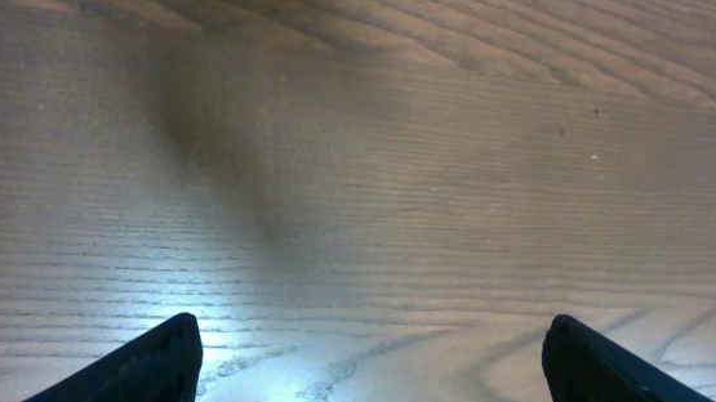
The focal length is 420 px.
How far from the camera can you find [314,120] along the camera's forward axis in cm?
25.4

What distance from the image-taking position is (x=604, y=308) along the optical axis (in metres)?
0.34

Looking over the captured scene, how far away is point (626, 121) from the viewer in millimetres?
332

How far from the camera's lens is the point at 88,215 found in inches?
8.70

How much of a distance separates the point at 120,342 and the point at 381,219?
0.16 meters

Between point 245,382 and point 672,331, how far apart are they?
1.200 ft

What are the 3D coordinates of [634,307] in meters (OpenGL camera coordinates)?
(0.234, -0.090, -0.348)

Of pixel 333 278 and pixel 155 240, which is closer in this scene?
pixel 155 240

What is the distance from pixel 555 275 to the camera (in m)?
0.32

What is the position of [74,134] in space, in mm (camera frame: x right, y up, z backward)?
(-145, 34, -216)

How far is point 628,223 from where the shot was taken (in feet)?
1.11

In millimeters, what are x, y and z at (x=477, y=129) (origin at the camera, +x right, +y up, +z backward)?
(84, 50, -289)

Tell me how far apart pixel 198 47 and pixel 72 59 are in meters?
0.06

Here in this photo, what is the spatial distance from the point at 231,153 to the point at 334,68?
8.1cm

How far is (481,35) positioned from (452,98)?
0.166 feet

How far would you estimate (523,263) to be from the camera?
0.31 metres

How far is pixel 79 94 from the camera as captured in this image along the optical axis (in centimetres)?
21.6

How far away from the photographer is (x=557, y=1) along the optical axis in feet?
0.99

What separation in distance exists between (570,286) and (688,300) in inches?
5.52

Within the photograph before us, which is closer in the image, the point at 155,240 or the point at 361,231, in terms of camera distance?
the point at 155,240

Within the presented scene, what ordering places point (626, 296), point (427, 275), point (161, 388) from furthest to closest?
1. point (626, 296)
2. point (427, 275)
3. point (161, 388)

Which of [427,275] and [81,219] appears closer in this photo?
[81,219]

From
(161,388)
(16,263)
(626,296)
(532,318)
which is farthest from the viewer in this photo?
(626,296)
